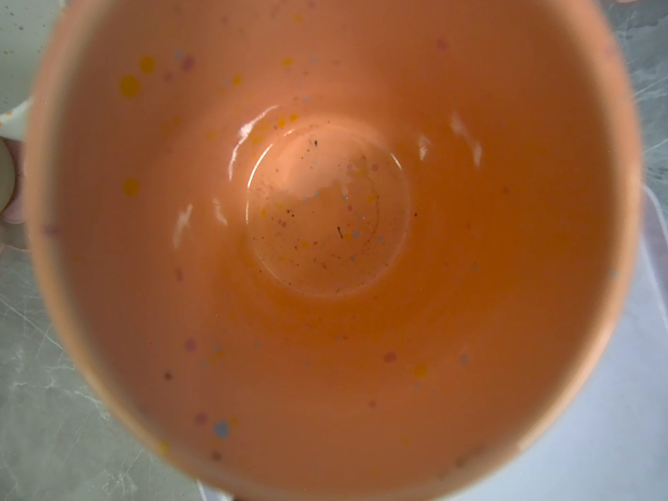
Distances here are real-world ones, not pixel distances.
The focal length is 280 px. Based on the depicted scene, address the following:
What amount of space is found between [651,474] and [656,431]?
30 millimetres

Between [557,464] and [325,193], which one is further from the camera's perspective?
[557,464]

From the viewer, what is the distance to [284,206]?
12.0 centimetres

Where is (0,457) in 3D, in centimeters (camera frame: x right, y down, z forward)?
(-29.7, 17.3, 24.0)

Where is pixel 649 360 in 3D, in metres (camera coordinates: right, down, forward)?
(0.232, 0.075, 0.218)

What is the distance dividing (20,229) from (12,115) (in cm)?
16.3

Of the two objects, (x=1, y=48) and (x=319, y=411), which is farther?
(x=1, y=48)

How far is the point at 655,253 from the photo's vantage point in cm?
21.3

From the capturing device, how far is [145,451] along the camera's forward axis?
236 mm

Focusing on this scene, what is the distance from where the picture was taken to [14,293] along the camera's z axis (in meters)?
0.233

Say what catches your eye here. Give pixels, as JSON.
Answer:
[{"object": "orange cup", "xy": [331, 242]}]

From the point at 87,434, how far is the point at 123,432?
0.108 feet

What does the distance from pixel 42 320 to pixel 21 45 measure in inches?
7.79

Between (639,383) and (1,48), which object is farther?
(639,383)

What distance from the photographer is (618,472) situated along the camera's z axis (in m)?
0.222

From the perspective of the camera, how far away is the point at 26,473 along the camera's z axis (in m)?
0.240

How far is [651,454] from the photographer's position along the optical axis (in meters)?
0.221

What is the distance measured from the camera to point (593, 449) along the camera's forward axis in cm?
22.2
